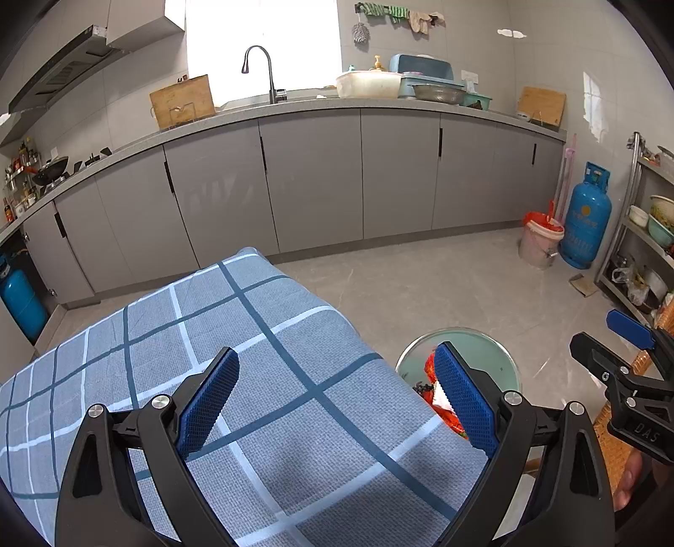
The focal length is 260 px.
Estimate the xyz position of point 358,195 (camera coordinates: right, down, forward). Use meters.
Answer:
(0.112, -0.375, 1.161)

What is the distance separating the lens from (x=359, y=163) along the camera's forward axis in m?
1.06

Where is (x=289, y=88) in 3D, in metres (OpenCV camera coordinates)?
(-0.265, -1.127, 1.243)

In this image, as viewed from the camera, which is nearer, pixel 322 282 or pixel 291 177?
pixel 291 177

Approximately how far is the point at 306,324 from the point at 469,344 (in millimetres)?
298

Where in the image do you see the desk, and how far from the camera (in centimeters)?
[261, 337], 31.4 centimeters

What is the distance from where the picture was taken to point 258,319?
0.34 m

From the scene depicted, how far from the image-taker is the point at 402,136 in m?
1.02

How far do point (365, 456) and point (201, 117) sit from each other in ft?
5.03

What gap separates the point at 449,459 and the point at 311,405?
0.483 feet

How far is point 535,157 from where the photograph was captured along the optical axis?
1185 mm

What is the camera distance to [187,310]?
14.14 inches

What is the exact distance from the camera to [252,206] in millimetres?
1082

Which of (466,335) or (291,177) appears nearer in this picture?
(466,335)

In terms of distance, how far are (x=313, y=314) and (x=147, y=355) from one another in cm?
24.9

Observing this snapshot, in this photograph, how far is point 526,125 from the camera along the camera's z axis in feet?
3.39

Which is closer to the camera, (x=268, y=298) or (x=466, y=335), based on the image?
(x=268, y=298)

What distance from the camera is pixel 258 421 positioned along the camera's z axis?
0.23m
